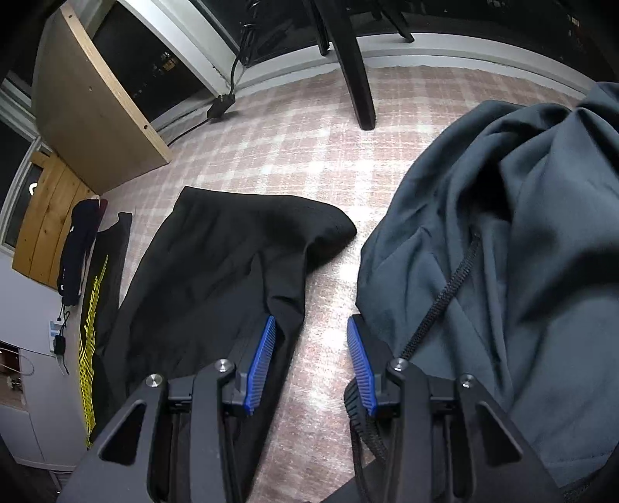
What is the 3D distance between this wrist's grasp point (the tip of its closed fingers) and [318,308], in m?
0.02

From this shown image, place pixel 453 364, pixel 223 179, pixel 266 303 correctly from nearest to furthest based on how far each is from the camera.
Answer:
pixel 453 364
pixel 266 303
pixel 223 179

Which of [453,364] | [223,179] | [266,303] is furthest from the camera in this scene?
[223,179]

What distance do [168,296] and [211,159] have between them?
161 millimetres

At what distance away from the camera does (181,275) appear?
0.627 feet

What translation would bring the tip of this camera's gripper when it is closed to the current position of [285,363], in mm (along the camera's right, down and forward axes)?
(-14, 26, 1)

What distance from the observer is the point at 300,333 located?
0.14 metres

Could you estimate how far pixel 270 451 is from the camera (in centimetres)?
12.3

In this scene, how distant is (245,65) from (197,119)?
0.12 metres

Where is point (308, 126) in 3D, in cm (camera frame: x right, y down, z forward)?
(0.0, -12.3, 19.9)

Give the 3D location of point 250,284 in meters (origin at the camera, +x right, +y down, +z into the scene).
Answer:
(-0.040, 0.019, 0.162)

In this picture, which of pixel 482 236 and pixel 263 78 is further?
pixel 263 78

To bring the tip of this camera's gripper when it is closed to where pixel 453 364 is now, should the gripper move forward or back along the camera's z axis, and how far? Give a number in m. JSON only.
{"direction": "back", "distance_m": 0.042}

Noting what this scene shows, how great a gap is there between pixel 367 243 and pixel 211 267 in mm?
123

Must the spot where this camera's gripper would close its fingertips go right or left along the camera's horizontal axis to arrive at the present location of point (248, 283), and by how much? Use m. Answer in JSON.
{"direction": "left", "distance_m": 0.043}

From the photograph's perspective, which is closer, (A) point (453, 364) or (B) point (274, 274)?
(A) point (453, 364)

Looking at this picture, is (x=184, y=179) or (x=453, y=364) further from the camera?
(x=184, y=179)

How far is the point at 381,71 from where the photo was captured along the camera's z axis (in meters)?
0.19

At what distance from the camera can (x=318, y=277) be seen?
0.489 feet

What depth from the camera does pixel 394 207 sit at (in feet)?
0.39

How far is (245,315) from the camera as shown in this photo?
154mm

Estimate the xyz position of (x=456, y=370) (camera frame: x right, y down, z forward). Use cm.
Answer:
(6.8, 5.2, 8.5)

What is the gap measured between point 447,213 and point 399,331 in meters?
0.06

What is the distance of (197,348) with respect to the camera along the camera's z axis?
0.531 ft

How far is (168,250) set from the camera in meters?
0.21

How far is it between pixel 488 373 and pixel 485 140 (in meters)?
0.11

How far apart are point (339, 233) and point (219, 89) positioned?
0.31 metres
